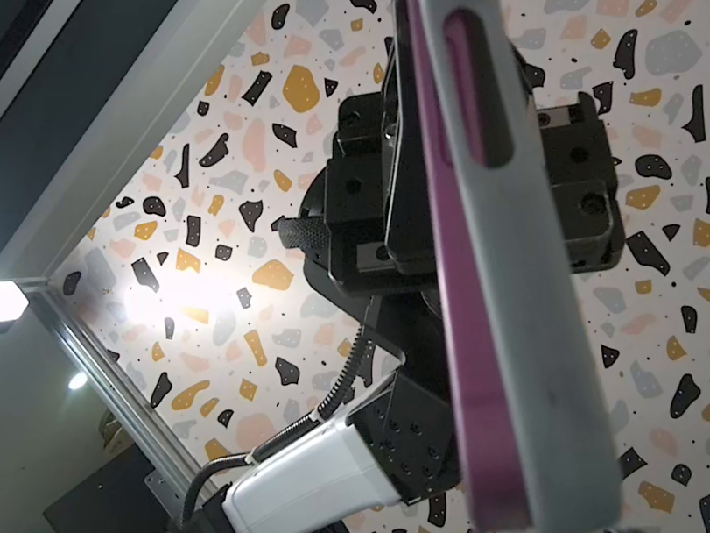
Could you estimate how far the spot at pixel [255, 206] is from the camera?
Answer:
I'd say 875 millimetres.
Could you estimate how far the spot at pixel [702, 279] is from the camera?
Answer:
I'd say 668 millimetres.
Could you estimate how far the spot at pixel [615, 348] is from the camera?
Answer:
I'd say 705 millimetres.
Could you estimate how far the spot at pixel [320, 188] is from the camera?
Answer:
I'd say 300 millimetres.
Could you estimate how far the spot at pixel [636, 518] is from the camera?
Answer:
I'd say 696 millimetres.
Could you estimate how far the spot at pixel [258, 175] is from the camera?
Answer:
I'd say 875 millimetres.
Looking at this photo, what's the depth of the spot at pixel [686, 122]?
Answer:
Somewhere near 670 millimetres.
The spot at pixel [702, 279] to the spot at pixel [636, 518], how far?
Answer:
approx 277 millimetres
